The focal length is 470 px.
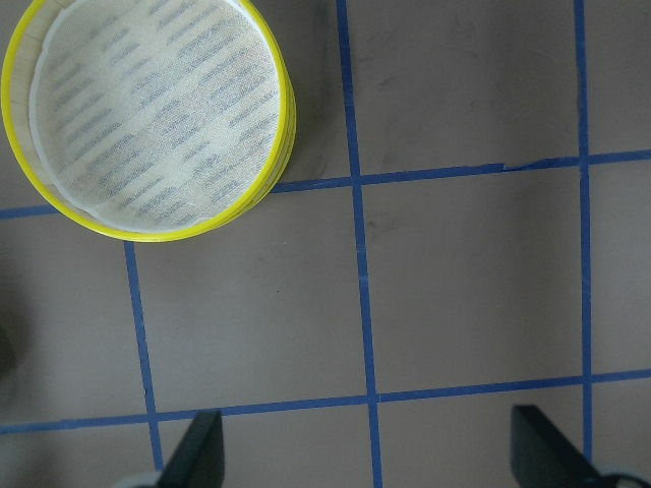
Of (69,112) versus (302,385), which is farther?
(302,385)

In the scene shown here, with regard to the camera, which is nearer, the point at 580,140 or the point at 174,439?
the point at 580,140

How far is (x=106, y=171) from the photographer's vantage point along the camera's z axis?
39.6 centimetres

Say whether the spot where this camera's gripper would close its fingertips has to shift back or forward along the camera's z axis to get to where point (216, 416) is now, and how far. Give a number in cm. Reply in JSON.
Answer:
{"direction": "back", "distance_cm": 1.9}

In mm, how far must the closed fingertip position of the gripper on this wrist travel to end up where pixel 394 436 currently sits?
404

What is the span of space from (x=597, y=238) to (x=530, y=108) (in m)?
0.156

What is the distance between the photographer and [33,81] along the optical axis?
378 mm

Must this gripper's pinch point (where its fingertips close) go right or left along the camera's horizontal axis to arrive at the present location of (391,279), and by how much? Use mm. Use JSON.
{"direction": "right", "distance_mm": 53}

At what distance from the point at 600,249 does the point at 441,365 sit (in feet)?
0.688

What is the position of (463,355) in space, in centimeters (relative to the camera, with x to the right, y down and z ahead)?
(14.4, 12.5, 51.4)

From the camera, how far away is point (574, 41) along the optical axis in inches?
18.55

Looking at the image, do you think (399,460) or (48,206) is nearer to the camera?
(48,206)

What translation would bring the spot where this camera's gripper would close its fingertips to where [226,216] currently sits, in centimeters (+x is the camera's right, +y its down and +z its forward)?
(-9.3, -8.0, 20.9)

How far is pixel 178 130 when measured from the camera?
395 millimetres

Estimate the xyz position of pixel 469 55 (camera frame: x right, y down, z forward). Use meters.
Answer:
(0.138, -0.187, 0.472)

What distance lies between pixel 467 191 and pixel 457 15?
175mm

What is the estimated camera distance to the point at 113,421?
1.714 feet

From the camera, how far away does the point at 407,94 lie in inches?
18.78

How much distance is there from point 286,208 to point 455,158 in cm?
18.3

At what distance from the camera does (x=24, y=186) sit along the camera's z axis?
488 millimetres

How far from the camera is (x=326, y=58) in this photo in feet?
1.548

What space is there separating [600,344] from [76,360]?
574mm

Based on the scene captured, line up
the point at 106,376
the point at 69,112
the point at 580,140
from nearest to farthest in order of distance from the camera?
the point at 69,112 → the point at 580,140 → the point at 106,376

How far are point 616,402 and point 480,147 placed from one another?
0.324 metres

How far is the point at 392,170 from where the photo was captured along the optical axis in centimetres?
48.7

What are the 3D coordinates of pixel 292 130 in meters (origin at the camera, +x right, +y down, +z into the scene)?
(-0.035, -0.099, 0.422)

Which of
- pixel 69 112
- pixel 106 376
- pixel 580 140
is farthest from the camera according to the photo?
pixel 106 376
